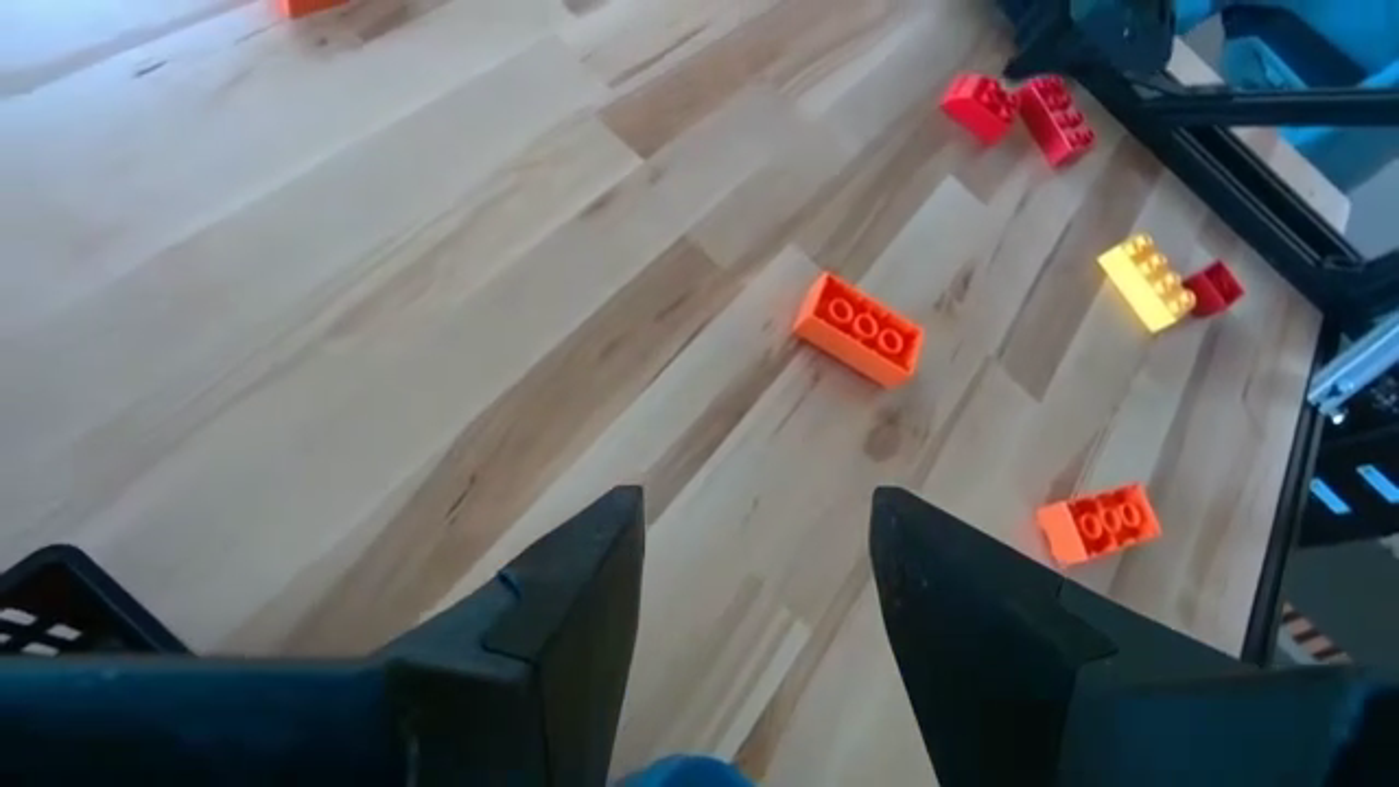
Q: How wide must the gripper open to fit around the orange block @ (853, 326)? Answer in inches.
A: Around 1.4 inches across.
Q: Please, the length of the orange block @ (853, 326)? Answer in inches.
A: 2.7 inches end to end.
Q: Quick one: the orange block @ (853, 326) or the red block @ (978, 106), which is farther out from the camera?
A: Farther: the red block
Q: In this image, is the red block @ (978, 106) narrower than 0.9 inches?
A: no
